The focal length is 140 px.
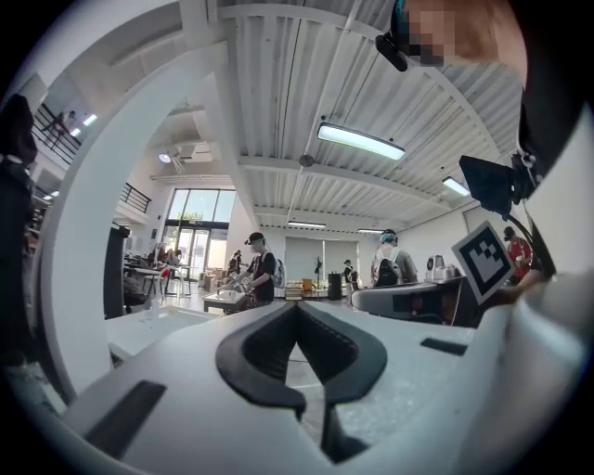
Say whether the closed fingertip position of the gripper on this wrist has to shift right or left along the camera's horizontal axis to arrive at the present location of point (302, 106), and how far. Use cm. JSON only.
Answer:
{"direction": "right", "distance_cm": 6.8}

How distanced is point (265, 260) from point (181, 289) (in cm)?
296.7

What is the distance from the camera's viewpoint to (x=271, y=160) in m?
2.05

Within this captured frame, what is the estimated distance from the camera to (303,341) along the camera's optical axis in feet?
0.30

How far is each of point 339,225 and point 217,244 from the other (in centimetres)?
442.3

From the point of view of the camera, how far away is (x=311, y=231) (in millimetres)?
4878

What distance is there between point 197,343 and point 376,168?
9.217ft

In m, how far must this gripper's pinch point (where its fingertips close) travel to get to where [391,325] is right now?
0.07

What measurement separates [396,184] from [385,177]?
327 millimetres

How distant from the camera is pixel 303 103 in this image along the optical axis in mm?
1215

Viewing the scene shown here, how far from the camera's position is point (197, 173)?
4637 millimetres

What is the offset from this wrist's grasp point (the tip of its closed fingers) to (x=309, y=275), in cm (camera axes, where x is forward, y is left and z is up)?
(473.6, -49.5, -145.0)

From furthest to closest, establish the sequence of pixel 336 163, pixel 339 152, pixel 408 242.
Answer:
pixel 408 242, pixel 336 163, pixel 339 152

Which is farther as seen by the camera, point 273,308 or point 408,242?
point 408,242

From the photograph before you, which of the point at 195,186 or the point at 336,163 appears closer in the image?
the point at 336,163

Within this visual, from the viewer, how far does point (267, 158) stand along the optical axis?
80.76 inches

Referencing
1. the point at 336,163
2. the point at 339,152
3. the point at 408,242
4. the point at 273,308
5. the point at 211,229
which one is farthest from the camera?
the point at 211,229

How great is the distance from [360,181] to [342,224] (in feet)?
6.39

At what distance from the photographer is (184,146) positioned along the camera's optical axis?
376.1 centimetres

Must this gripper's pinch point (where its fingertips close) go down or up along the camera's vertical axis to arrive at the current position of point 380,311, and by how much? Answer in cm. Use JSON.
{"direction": "down", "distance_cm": 3.2}

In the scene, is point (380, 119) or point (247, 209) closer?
point (380, 119)

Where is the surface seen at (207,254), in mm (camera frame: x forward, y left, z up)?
(4770, 3339, -824)

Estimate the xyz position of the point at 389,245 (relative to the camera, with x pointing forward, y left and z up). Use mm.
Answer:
(1414, -1069, -141)

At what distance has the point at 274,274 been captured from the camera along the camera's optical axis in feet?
5.18

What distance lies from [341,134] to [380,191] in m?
2.07

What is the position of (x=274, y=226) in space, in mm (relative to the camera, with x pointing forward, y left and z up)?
(5062, 774, 229)

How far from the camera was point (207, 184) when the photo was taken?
5166mm
